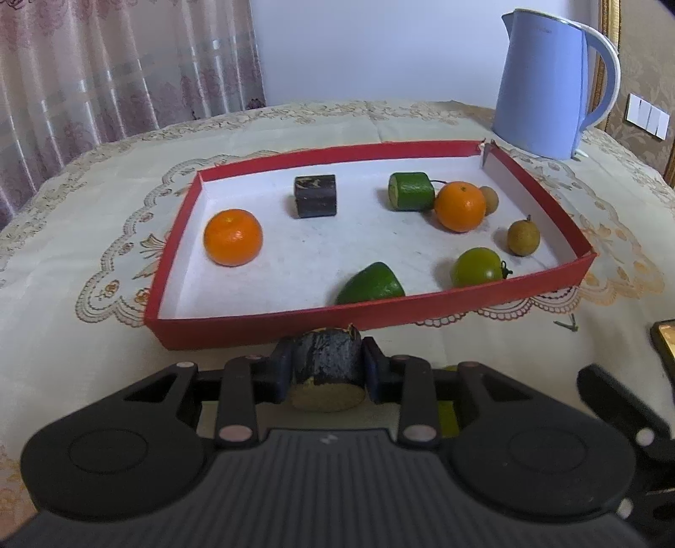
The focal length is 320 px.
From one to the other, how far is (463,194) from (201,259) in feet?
0.696

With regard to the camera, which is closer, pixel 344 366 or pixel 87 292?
pixel 344 366

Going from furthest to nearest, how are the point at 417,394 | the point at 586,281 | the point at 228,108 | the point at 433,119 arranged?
1. the point at 228,108
2. the point at 433,119
3. the point at 586,281
4. the point at 417,394

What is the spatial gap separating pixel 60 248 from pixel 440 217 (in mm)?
409

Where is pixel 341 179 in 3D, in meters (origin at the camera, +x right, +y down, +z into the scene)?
(0.013, -0.086, 0.303)

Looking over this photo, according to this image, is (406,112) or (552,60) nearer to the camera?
(552,60)

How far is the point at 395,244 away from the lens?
0.773 ft

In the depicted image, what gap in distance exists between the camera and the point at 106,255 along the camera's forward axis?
0.253 meters

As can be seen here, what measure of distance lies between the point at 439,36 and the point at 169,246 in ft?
3.594

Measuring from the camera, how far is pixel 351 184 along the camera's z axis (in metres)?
0.296

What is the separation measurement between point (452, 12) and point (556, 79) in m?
0.738

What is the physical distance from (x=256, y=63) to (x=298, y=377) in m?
1.307

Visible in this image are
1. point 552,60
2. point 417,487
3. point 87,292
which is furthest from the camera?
point 552,60

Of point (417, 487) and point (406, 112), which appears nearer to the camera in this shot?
point (417, 487)

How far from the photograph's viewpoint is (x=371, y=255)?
229 mm

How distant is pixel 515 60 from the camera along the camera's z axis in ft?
1.065

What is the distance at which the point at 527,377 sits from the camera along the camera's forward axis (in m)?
0.149

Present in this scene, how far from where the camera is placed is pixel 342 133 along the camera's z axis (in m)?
0.412

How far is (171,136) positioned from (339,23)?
2.648 ft

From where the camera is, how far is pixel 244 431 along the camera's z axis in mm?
62

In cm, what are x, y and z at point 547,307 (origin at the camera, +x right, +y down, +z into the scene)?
(15.6, 2.9, 18.3)

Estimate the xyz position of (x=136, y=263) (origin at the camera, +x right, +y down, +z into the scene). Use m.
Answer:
(-0.169, -0.003, 0.241)

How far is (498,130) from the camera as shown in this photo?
413mm
